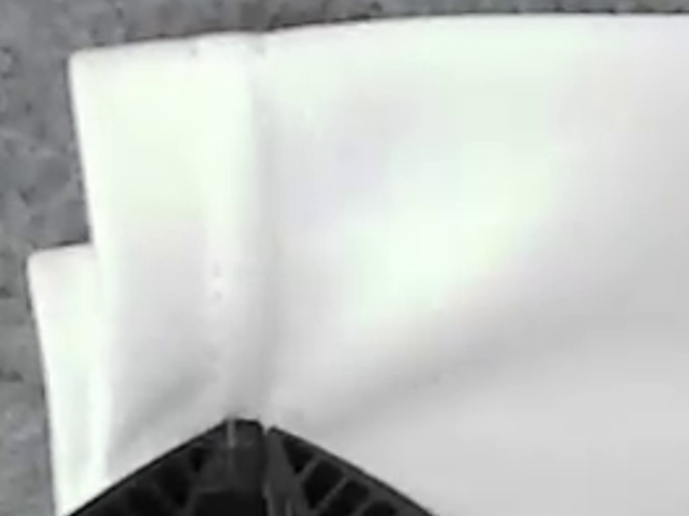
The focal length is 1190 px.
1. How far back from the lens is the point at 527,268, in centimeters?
The point at 527,268 sits about 12.0cm away.
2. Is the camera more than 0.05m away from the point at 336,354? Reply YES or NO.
YES
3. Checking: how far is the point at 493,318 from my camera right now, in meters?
Approximately 0.120m.
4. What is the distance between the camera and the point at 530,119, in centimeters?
Estimated at 12.0cm.
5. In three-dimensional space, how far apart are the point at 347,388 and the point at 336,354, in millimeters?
Approximately 4mm.
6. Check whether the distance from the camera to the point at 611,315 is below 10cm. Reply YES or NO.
NO
